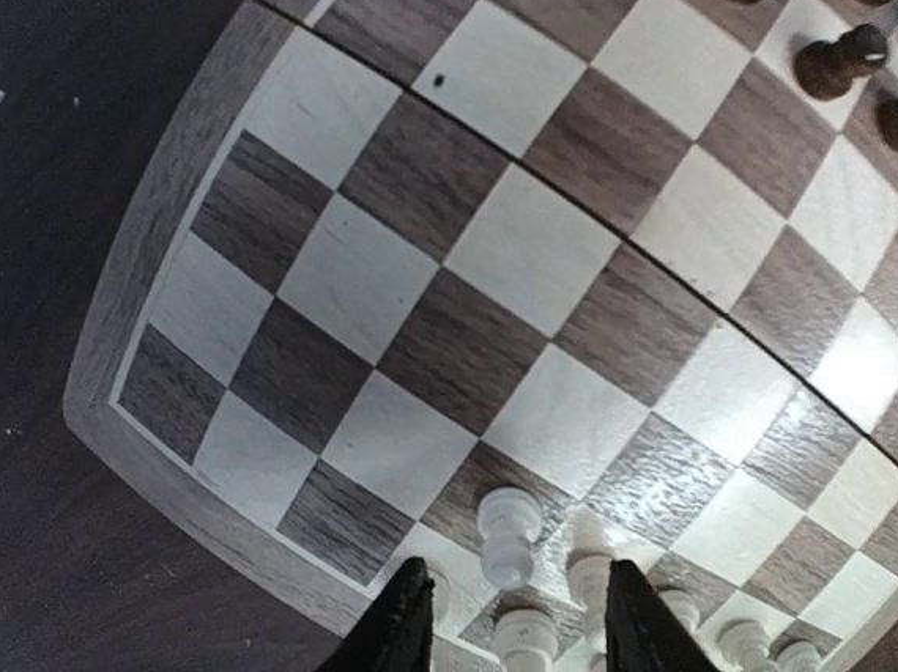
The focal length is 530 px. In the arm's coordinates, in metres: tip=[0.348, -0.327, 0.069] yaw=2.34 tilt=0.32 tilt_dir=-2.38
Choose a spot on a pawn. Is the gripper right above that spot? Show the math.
Pawn: at (827, 66)
Spot straight below the gripper: (521, 513)
Error right in the picture ≈ 0.072 m
Error up in the picture ≈ 0.109 m
Picture right, in the arm's axes = (cos(yaw), sin(yaw)) = (cos(2.34), sin(2.34)) = (-0.696, 0.718)
Picture up, in the arm's axes = (-sin(yaw), cos(yaw)) = (-0.718, -0.696)
Move = error right · picture right + error up · picture up = 0.072 · (-0.696, 0.718) + 0.109 · (-0.718, -0.696) = (-0.128, -0.024) m
New position = tip + move = (0.348, -0.327) + (-0.128, -0.024) = (0.220, -0.351) m
Distance to move = √((-0.128)² + (-0.024)²) = 0.130 m
Lined up (within 0.02 m)? 0.130 ≥ 0.02, so no
